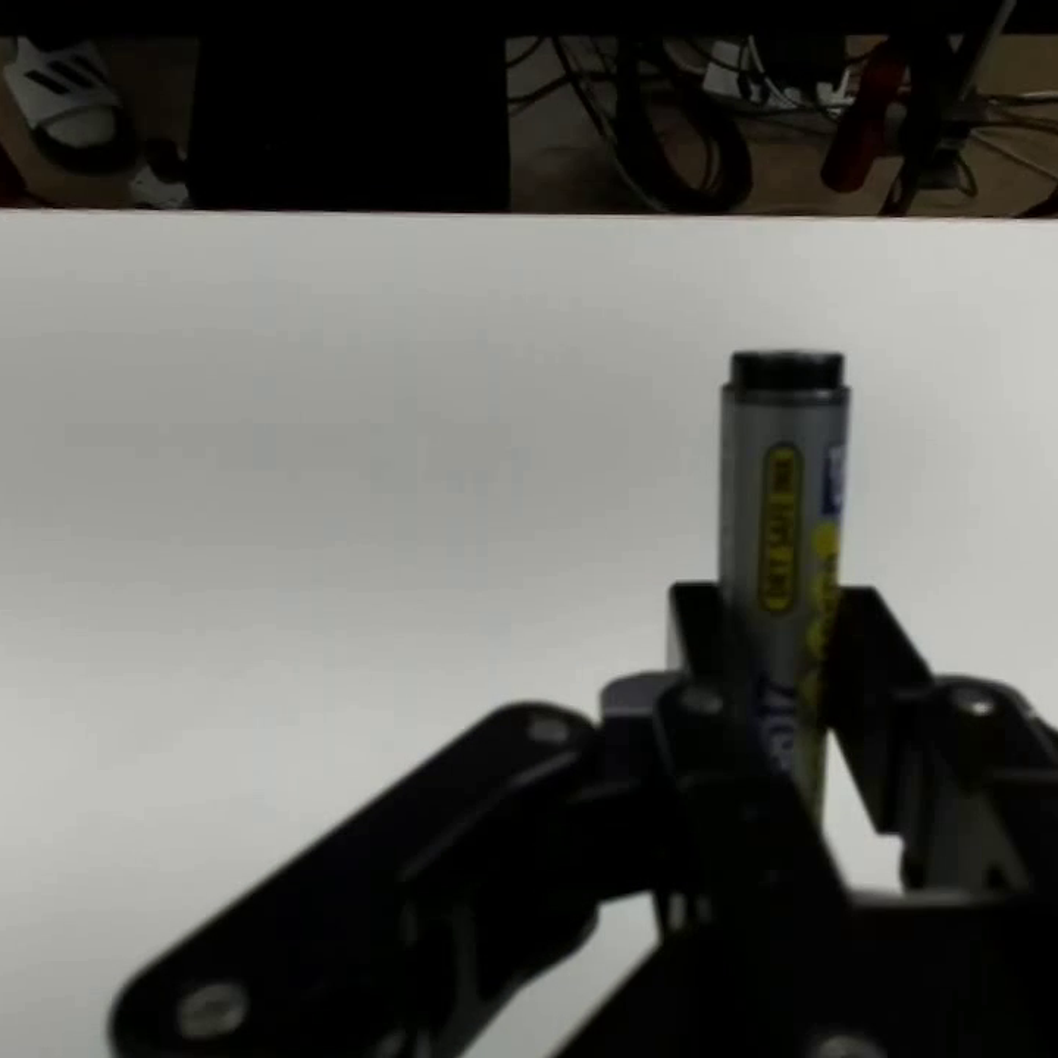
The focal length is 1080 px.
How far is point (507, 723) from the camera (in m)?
0.121
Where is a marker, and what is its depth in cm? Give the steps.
Location: (788, 394)
Opposite edges: (718, 581), (837, 583)
Apparent size = √((837 − 718)² + (583 − 581)²) = 119 px
True size ≈ 1.8 cm
Distance = focal length × true size / apparent size = 1080 × 1.8 / 119 = 16.3 cm
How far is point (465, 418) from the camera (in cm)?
39.5
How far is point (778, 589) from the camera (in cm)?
16.3
